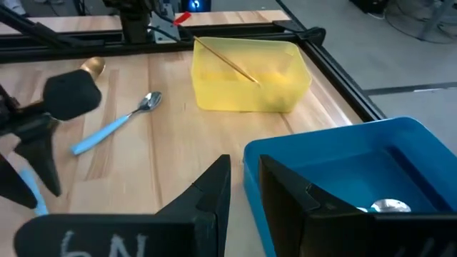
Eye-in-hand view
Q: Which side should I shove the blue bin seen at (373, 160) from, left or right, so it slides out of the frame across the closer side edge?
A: left
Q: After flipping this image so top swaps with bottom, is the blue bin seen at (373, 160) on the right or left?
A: right
